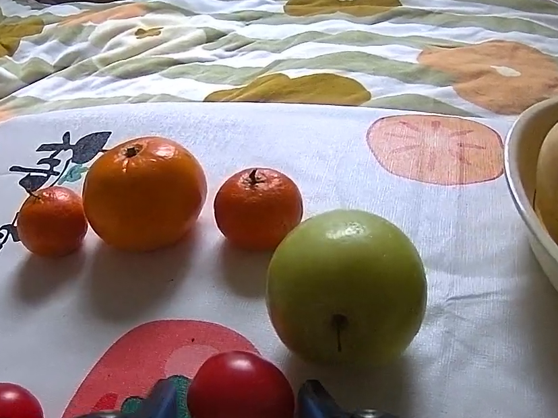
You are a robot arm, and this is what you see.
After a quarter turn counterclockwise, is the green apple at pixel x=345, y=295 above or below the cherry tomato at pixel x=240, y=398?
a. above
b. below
a. above
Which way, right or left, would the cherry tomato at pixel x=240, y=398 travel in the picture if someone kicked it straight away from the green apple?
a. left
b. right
a. left
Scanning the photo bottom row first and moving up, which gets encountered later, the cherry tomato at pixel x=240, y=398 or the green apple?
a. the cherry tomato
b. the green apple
b. the green apple
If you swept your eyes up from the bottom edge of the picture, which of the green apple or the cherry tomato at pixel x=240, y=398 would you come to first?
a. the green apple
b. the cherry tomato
b. the cherry tomato
